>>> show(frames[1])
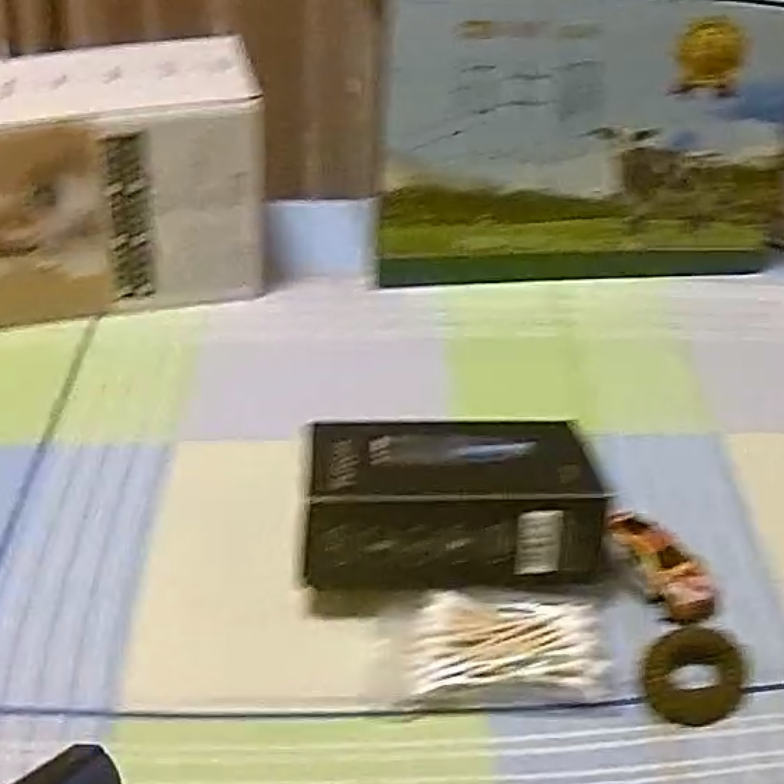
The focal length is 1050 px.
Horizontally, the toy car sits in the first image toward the right.
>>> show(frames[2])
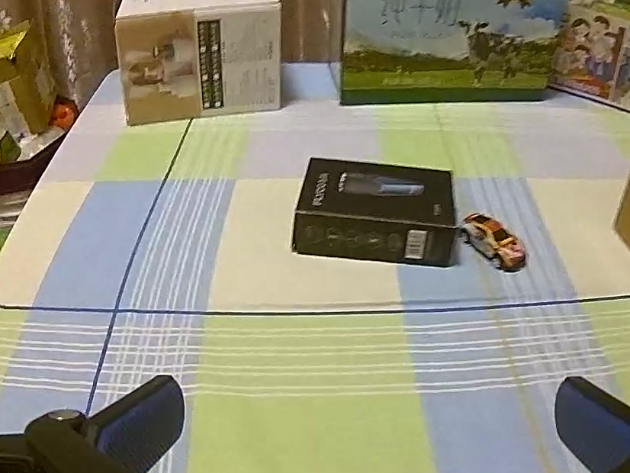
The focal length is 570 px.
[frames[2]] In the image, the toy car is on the right.
